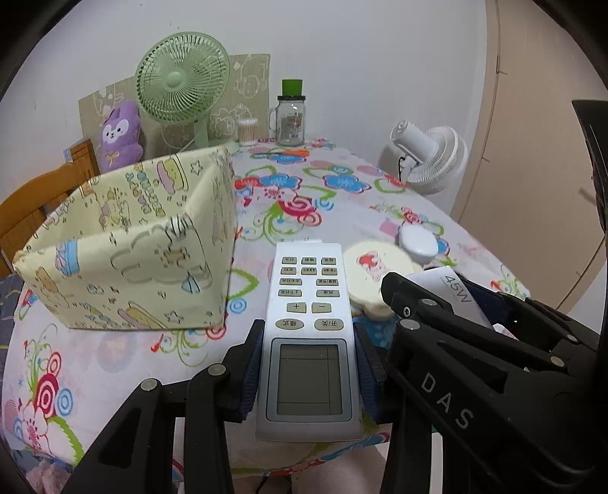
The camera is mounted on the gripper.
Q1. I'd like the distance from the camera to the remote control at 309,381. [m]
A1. That's 0.090 meters.

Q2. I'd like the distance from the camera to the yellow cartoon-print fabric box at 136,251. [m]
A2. That's 0.102 meters.

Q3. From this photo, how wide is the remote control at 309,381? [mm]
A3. Approximately 42 millimeters.

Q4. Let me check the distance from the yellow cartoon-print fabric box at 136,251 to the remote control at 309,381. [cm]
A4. Roughly 11.0 centimeters in a straight line.

